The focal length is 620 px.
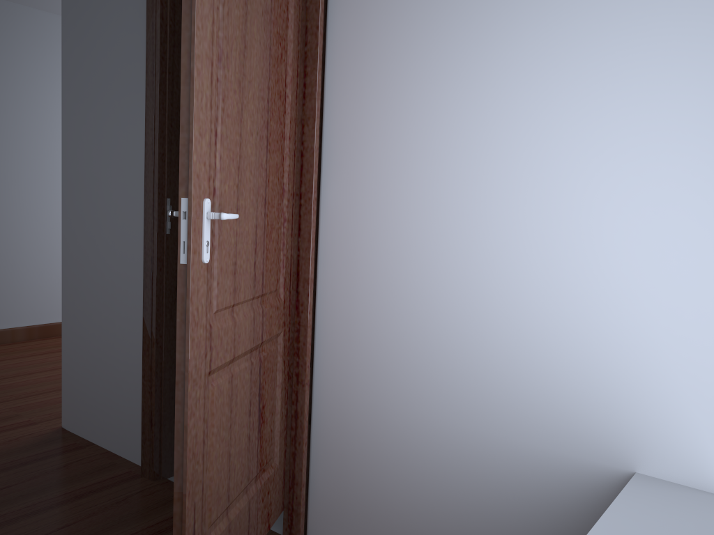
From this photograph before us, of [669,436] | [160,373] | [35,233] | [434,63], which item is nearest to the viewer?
[669,436]

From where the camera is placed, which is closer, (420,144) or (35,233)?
(420,144)

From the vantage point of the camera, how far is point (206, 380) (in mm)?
1381

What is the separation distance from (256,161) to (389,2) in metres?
0.60

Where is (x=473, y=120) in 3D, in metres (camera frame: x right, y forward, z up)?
(0.30, 1.59, 0.38)

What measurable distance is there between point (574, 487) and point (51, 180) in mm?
4513

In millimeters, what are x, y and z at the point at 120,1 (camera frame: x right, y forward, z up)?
(-958, 2510, 1080)

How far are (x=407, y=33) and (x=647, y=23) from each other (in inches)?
24.4

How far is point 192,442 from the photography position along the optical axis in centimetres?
133

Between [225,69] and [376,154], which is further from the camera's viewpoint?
[376,154]

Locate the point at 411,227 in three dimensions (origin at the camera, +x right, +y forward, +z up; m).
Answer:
(0.15, 1.72, 0.11)

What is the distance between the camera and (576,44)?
4.68 ft

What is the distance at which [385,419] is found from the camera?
1809 mm

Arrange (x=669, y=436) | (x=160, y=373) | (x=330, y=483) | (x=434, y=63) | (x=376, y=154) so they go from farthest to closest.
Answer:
(x=160, y=373) → (x=330, y=483) → (x=376, y=154) → (x=434, y=63) → (x=669, y=436)

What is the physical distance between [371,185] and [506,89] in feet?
1.53

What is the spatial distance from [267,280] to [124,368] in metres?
1.22

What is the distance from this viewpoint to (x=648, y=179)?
4.42 ft

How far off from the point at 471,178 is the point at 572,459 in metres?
0.73

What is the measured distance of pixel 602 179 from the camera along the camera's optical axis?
1.41 m

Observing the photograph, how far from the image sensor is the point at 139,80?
2458 mm

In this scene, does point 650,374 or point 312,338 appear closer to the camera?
point 650,374

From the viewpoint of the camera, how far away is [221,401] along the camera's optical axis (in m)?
1.48

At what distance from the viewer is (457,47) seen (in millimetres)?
1610
